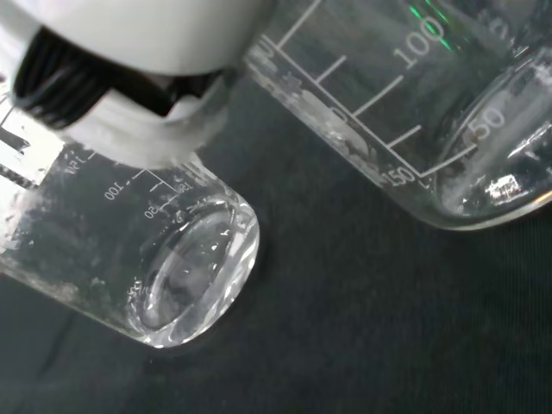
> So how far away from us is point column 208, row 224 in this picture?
around 18.4 cm
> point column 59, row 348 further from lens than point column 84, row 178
yep
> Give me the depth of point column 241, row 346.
around 16.0 cm
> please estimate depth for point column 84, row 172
around 15.3 cm
